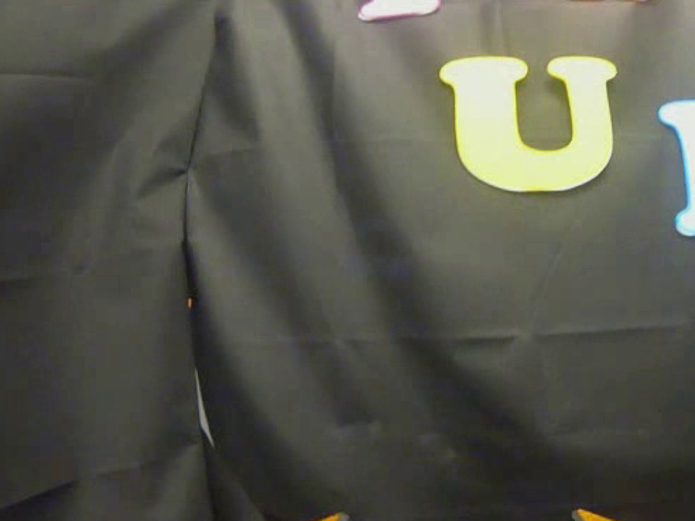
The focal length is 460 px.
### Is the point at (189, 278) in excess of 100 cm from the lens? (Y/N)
N.

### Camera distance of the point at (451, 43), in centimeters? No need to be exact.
82

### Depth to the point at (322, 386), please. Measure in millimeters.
787

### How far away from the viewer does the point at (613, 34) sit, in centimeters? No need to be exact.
73

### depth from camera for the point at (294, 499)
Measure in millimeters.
778

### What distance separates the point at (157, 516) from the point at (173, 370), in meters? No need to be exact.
0.28

